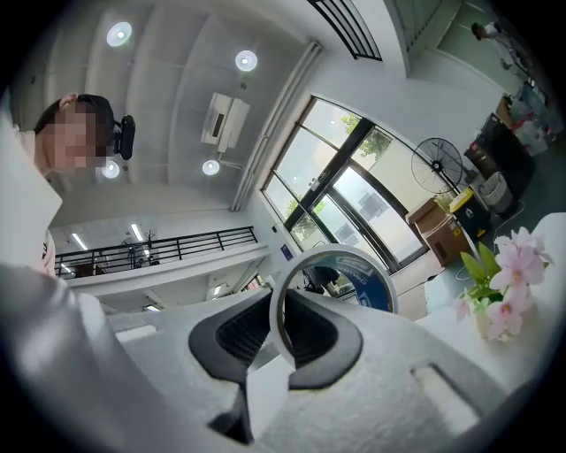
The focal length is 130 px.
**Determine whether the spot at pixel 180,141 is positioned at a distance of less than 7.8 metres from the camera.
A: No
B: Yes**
B: Yes

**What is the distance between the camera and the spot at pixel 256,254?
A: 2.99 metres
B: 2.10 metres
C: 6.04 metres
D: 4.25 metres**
D: 4.25 metres

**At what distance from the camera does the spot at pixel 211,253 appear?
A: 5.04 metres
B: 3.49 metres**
B: 3.49 metres

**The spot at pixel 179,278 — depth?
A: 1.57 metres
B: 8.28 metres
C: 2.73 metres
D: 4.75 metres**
C: 2.73 metres

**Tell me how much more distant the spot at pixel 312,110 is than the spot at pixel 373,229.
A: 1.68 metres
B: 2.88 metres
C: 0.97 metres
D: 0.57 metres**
D: 0.57 metres

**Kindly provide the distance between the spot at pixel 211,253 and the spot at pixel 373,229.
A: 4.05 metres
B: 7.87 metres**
A: 4.05 metres

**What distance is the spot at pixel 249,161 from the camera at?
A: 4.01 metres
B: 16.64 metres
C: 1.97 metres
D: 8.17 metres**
A: 4.01 metres

